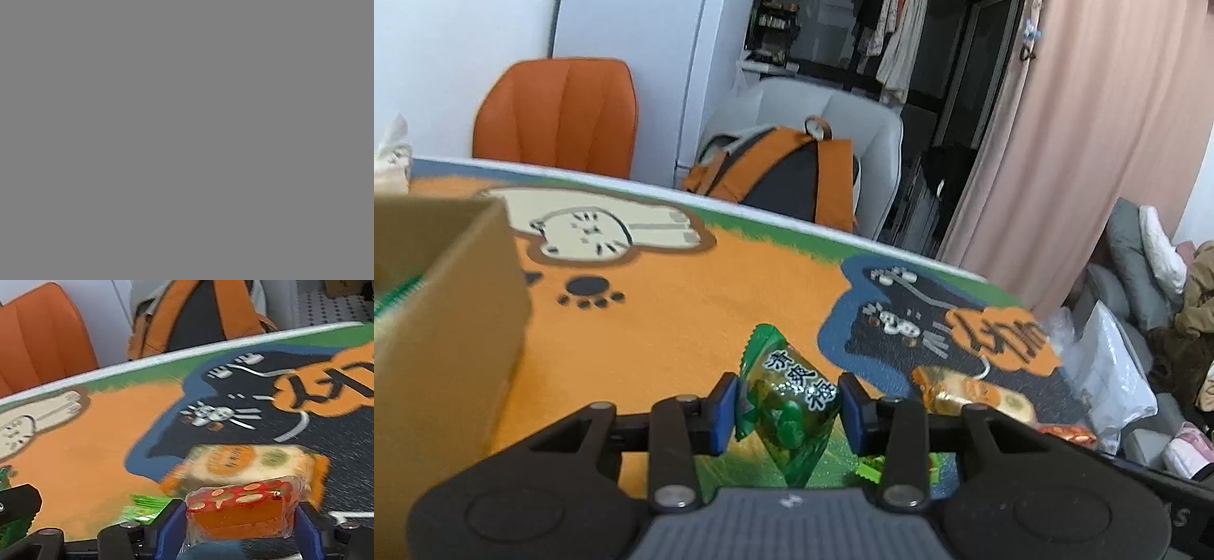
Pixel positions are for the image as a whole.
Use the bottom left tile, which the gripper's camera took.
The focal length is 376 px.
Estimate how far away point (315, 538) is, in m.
0.102
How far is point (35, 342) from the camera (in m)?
1.068
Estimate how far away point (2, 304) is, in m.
1.124
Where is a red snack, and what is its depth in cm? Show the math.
Pixel: (240, 514)
Opposite edges: (242, 485), (247, 539)
Size in the image = √((247 - 242)² + (539 - 485)²) = 54 px
Physical size ≈ 2.1 cm
Distance from the camera = focal length · physical size / size in the image = 376 · 2.1 / 54 = 14.6 cm
